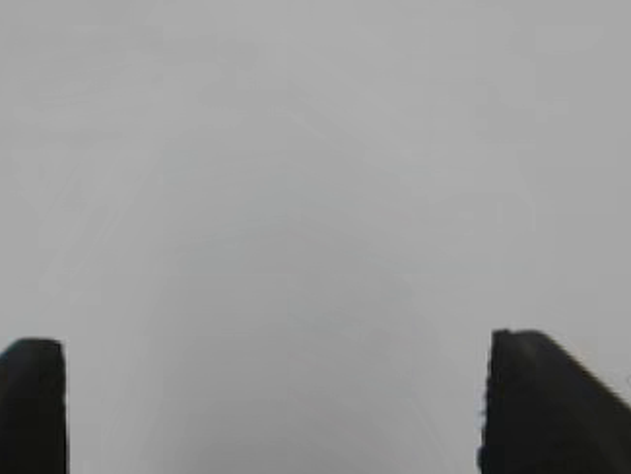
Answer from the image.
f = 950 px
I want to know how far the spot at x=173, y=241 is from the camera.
0.408m
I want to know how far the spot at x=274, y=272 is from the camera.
0.406m
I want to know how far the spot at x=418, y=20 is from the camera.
0.501m
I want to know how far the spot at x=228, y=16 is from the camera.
0.486m
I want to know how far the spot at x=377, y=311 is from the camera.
0.401m
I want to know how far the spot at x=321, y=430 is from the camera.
0.370m
